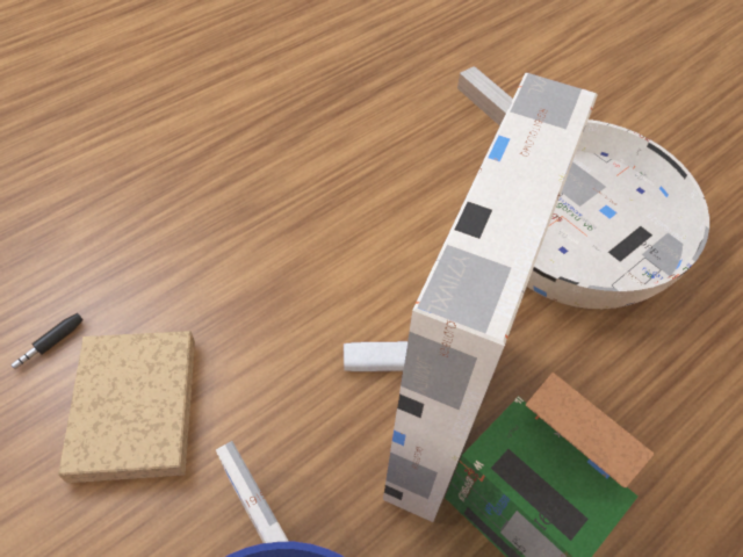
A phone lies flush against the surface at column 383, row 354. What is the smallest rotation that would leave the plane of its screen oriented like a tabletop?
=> 0°.
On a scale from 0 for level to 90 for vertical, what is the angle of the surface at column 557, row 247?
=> 0°.
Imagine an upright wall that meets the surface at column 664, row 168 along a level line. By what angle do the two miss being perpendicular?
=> 82°.
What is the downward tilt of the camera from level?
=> 56°.
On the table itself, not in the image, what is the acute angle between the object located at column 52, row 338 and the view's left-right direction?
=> 49°.
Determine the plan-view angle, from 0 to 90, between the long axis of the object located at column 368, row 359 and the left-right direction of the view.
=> 2°.
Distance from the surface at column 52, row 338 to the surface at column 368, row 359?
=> 164 mm.
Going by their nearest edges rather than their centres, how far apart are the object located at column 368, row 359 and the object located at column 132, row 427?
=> 78 mm.
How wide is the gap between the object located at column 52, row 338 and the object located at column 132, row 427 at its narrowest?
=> 13 mm.
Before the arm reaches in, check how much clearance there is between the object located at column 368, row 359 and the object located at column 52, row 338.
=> 140 mm.
